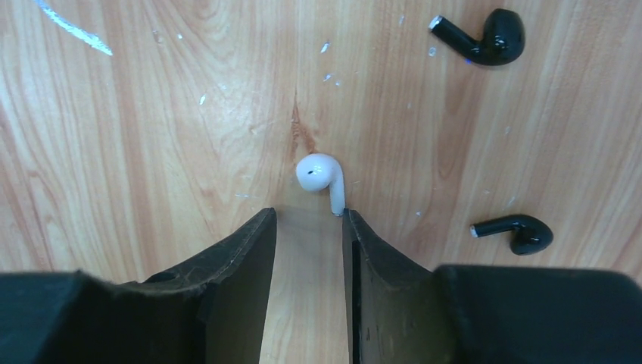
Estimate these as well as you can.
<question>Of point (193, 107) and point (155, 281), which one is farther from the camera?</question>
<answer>Point (193, 107).</answer>
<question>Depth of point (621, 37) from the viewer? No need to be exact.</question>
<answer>Approximately 0.12 metres.</answer>
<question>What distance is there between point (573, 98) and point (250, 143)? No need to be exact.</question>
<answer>Just about 0.13 metres.</answer>
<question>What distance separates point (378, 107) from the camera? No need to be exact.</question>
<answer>0.13 metres, roughly.</answer>
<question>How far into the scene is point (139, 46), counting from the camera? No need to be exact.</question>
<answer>It's about 0.13 metres away.</answer>
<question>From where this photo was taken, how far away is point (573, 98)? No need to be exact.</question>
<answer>I'd estimate 0.12 metres.</answer>
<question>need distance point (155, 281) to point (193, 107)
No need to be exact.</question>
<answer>About 0.08 metres, straight-line.</answer>
